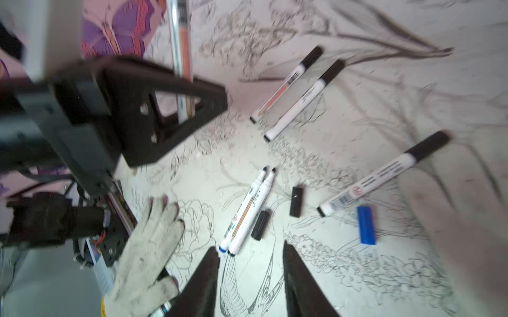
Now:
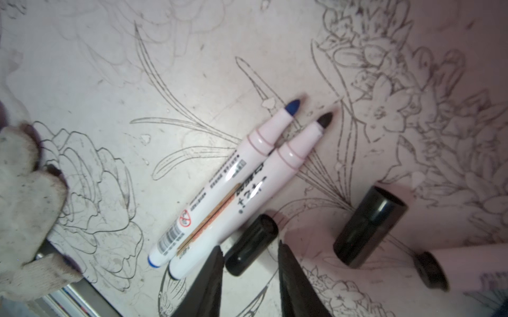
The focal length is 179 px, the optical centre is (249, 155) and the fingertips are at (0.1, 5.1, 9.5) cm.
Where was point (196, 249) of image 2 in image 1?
[239, 233]
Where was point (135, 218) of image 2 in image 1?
[213, 234]
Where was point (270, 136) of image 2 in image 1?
[259, 178]
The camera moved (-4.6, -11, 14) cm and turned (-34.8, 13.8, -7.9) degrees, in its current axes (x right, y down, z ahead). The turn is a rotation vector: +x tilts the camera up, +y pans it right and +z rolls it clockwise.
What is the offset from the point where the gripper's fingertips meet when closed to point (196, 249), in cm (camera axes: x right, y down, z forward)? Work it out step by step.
In image 1: (239, 233)
Lens distortion: small
Without the rotation = (239, 233) rotated by (34.8, -13.8, 7.9) degrees = (192, 115)
Disparity in y = 115 − 249 = -134 px
Pixels from centre = 115 − 155 = -40 px
Depth = (focal length × move down − pixels from centre × move ahead) ÷ disparity = (179 × (-11) − (-40) × 14) ÷ (-134) = (-1969 − (-560)) ÷ (-134) = -1409 ÷ (-134) = 10.5 cm
Right of the camera ≈ -3.1 cm
Down from the camera ≈ 5.2 cm
Offset = (right, down, depth) − fingertips = (-3.1, 5.2, 10.5) − (0.1, 5.1, 9.5) = (-3.2, 0.1, 1.0) cm
Between the fingers? maybe
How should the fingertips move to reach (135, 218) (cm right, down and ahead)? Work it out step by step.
In image 1: (213, 234)
Lens distortion: small, but non-square pixels can throw off triangulation
Depth by eye ≈ 12.5 cm
Right of the camera ≈ -8.0 cm
Down from the camera ≈ 4.2 cm
Offset = (right, down, depth) − fingertips = (-8.0, 4.2, 12.5) − (0.1, 5.1, 9.5) = (-8.1, -0.9, 3.0) cm
Between the fingers? no
